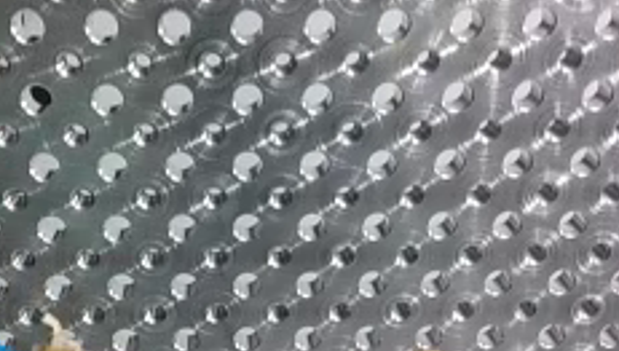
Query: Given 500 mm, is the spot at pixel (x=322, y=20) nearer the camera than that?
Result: yes
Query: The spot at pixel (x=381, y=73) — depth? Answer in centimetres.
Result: 23.5 cm
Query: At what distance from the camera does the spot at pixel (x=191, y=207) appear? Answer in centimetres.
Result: 24.3 cm
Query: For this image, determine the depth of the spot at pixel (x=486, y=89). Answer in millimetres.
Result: 240 mm
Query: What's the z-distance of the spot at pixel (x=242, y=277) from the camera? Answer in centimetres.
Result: 25.3 cm
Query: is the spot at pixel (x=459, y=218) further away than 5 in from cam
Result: yes
